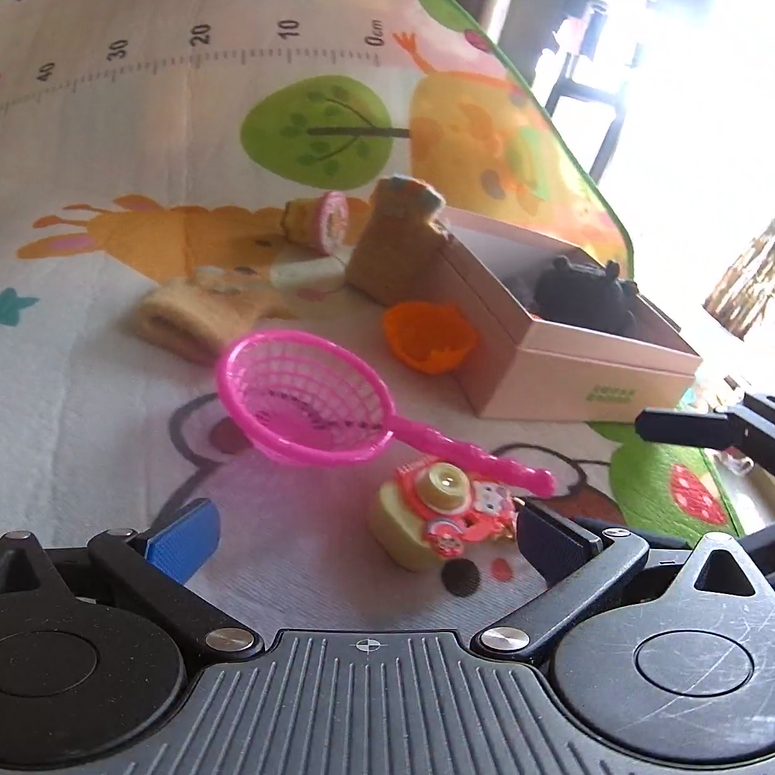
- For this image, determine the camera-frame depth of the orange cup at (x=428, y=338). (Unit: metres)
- Approx. 0.285 m
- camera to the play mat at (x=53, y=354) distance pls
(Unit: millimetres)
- Approx. 196 mm
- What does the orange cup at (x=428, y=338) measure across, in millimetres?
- Approx. 57 mm
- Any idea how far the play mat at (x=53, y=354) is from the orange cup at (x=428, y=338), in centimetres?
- Approx. 21.5 cm
